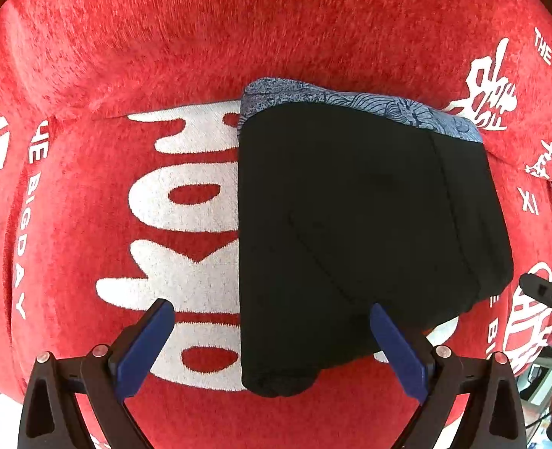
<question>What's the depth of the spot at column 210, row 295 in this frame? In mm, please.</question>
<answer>208 mm</answer>
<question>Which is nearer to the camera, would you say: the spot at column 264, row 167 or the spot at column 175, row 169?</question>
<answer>The spot at column 264, row 167</answer>
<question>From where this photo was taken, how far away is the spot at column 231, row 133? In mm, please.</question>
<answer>233 mm</answer>
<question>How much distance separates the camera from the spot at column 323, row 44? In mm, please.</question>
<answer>167 mm</answer>
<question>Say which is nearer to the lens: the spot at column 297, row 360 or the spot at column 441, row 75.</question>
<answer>The spot at column 297, row 360</answer>
